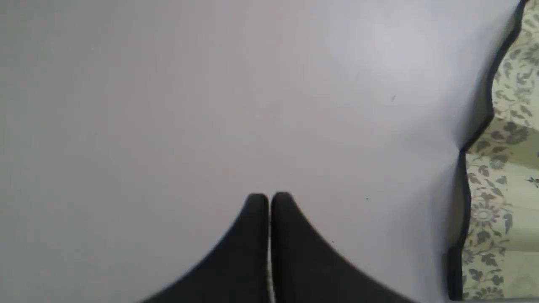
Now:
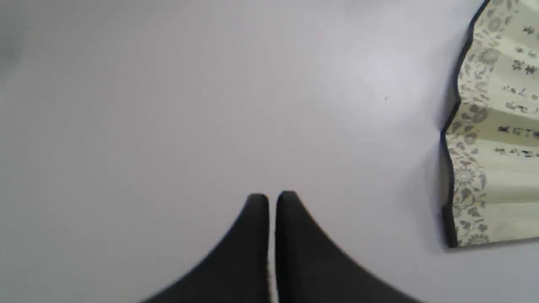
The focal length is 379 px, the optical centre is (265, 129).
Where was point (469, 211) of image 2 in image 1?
[483, 258]
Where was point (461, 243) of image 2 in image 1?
[467, 296]
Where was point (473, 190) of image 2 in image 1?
[493, 234]
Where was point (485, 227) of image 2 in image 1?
[500, 279]
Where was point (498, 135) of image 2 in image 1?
[535, 161]
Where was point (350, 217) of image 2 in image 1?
hidden
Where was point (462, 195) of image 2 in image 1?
[478, 238]
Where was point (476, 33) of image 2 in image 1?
[526, 20]
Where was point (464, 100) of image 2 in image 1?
[498, 114]
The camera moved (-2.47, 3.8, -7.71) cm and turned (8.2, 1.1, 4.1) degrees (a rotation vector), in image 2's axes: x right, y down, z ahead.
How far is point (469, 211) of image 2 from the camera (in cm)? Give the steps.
In image 1: (483, 258)
Lens distortion: small
Corrected for the turn = (483, 258) rotated by (-8.2, -1.1, -4.1) degrees = (497, 303)
Disparity in y = 303 − 211 = 92 px
Pixels from centre = 303 − 129 = 174 px
Depth = (focal length × move down − pixels from centre × move ahead) ÷ disparity = (379 × 3.8 − 174 × (-7.71)) ÷ 92 = (1440.2 − (-1341.54)) ÷ 92 = 2781.74 ÷ 92 = 30.2 cm
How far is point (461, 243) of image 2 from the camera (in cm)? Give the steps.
In image 1: (467, 296)
Lens distortion: small
Corrected for the turn = (467, 296) rotated by (-8.2, -1.1, -4.1) degrees = (487, 347)
Disparity in y = 347 − 243 = 104 px
Pixels from centre = 347 − 129 = 218 px
Depth = (focal length × move down − pixels from centre × move ahead) ÷ disparity = (379 × 3.8 − 218 × (-7.71)) ÷ 104 = (1440.2 − (-1680.78)) ÷ 104 = 3120.98 ÷ 104 = 30.0 cm
